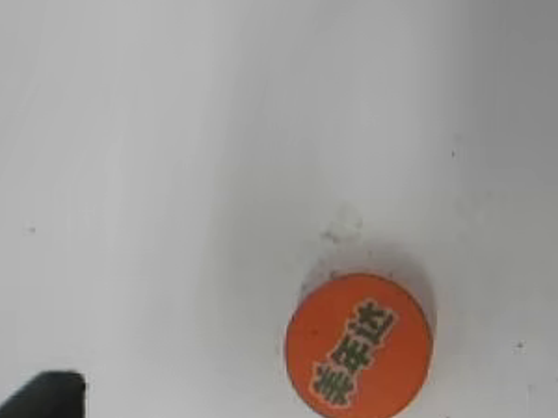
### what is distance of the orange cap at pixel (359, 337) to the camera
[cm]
16.3 centimetres.

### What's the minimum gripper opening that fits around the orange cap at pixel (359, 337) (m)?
0.027 metres.

